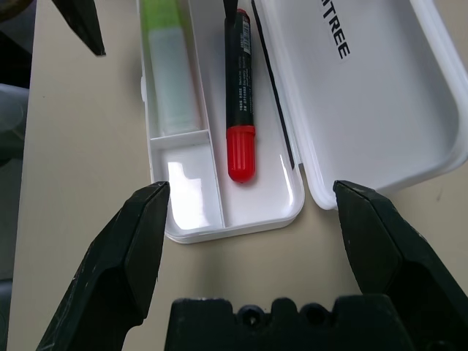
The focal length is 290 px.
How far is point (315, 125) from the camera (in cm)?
15.9
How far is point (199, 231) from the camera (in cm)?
16.4
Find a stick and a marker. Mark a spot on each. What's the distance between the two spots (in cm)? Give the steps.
Stick: pixel (168, 74), depth ≈ 19.4 cm
Marker: pixel (240, 94), depth ≈ 17.9 cm
Offset across the image ≈ 5.1 cm
Depth offset = 19.4 − 17.9 = 1.5 cm
Straight-line distance = √(offset across the image² + depth offset²) = √(5.1² + 1.5²) = 5.3 cm
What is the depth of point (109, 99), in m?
0.196
